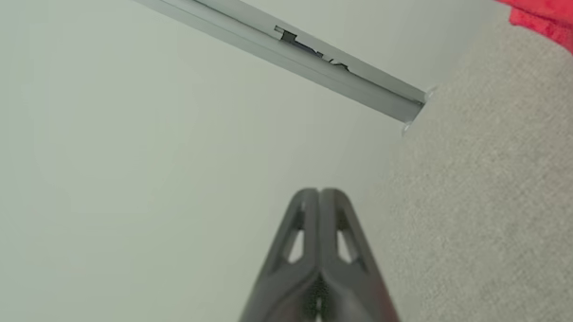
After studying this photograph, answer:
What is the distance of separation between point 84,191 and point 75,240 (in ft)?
0.469

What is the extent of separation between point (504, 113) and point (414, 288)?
0.126 meters

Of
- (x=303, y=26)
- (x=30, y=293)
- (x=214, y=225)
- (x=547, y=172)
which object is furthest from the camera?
(x=30, y=293)

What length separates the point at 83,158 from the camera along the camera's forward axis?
0.865 metres

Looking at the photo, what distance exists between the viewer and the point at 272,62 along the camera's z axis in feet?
2.377

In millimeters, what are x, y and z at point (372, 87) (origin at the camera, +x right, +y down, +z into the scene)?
(138, -118, 736)

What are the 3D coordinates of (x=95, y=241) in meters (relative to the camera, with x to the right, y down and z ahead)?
(-0.398, 0.169, 0.992)

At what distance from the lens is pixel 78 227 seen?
0.971 m

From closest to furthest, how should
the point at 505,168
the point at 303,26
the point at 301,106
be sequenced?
the point at 505,168, the point at 303,26, the point at 301,106

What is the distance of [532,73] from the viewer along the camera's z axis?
0.885ft

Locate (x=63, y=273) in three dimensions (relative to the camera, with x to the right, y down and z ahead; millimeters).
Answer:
(-496, 251, 1061)

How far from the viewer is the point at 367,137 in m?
0.788

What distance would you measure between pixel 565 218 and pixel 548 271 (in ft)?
0.084

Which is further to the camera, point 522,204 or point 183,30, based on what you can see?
point 183,30

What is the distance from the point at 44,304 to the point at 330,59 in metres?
0.915

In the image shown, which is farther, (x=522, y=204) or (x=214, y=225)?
(x=214, y=225)

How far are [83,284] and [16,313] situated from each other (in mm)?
235

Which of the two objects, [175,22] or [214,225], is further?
[214,225]

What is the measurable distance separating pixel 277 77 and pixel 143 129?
255mm

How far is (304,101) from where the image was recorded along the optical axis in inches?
29.89

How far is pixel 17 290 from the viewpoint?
110.6 centimetres

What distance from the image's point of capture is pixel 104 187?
900 mm

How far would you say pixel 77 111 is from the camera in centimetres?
80.5
